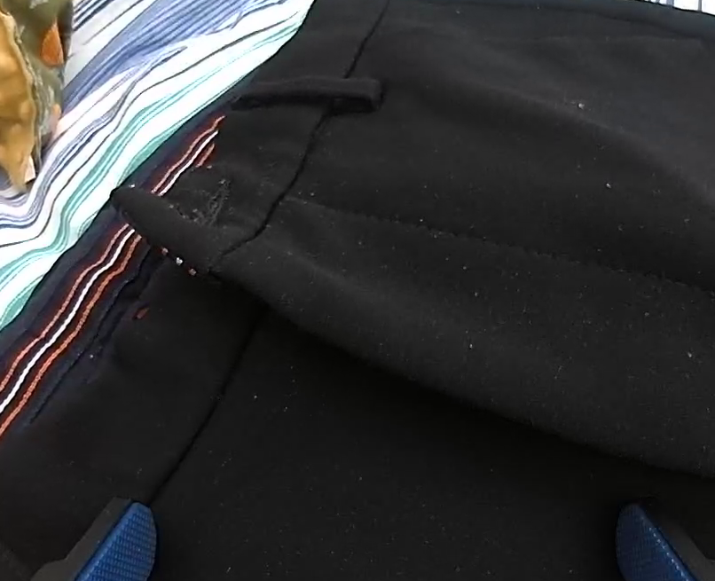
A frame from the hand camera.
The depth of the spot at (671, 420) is 3.4 in.
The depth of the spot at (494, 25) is 7.2 in.
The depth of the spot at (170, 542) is 3.8 in.
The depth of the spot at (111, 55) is 10.5 in.
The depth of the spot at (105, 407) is 4.5 in.
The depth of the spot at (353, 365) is 4.5 in.
